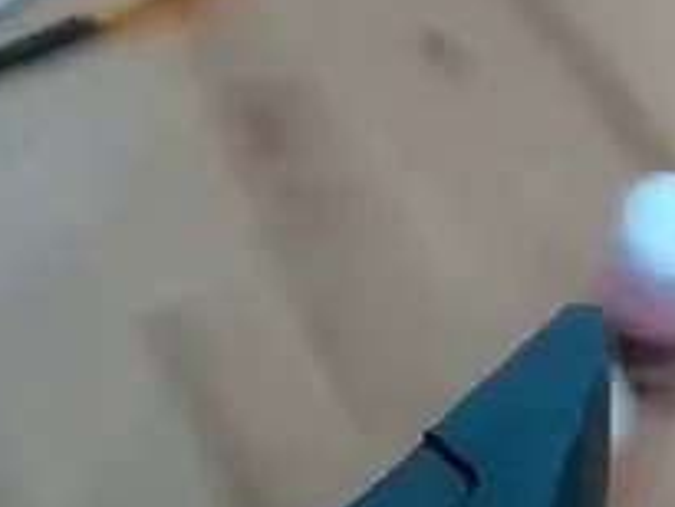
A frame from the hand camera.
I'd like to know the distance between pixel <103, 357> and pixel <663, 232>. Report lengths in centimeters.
Just about 18.7 centimeters.
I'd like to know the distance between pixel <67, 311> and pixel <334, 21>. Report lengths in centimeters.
Just about 13.1 centimeters.
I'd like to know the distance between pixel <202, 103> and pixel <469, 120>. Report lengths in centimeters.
Just about 9.1 centimeters.
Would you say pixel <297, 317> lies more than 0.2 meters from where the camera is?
yes
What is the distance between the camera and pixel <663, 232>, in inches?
I'd say 9.2 inches.
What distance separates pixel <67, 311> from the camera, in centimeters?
Pixel <67, 311> sits about 36.0 centimeters away.
